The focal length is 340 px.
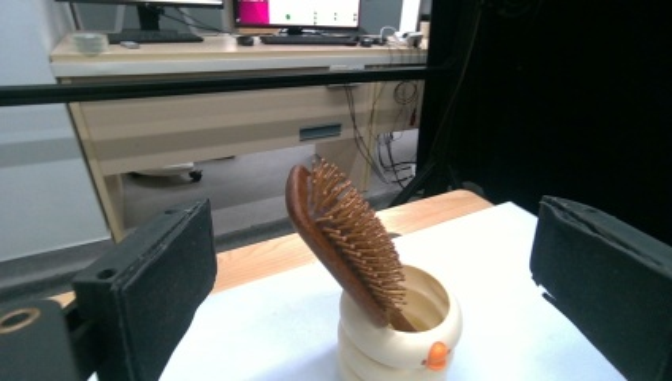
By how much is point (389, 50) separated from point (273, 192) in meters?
0.902

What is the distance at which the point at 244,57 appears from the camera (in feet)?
4.062

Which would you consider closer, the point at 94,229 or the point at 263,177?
the point at 94,229

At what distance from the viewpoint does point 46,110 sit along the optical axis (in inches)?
41.87

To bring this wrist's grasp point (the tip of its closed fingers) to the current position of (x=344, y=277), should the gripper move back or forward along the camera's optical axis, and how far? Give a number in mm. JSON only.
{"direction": "forward", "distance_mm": 106}

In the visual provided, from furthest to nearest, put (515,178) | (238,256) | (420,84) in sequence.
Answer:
(420,84) > (515,178) > (238,256)

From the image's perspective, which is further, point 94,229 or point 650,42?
point 94,229

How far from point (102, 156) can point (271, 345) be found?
1.200 metres

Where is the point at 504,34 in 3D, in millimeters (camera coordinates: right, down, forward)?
(657, -603, 1323)

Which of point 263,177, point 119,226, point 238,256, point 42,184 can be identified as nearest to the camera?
point 238,256

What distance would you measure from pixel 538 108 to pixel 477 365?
128.4 centimetres

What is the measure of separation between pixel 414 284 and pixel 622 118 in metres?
1.174

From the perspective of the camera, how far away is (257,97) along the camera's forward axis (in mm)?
1381

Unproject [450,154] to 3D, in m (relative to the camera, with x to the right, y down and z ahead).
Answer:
(0.514, -0.155, 1.527)

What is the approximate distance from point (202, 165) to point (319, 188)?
1.981 meters

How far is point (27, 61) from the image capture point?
0.994 m

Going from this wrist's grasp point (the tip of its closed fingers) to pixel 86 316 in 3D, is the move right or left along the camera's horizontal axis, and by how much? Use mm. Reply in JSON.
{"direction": "left", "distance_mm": 53}

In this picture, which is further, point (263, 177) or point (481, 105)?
point (263, 177)

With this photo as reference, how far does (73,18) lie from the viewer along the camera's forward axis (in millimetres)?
1517

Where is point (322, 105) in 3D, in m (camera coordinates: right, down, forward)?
(-0.058, -0.374, 1.532)

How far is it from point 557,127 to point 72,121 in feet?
5.582

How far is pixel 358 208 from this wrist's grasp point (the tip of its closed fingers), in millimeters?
116

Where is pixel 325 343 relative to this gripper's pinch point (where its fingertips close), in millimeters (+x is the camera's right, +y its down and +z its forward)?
(-21, 152, 240)

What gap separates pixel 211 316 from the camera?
37.4 cm

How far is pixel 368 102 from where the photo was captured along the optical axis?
1.624 metres

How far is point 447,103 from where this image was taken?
4.703 ft

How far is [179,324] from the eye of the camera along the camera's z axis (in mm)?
76
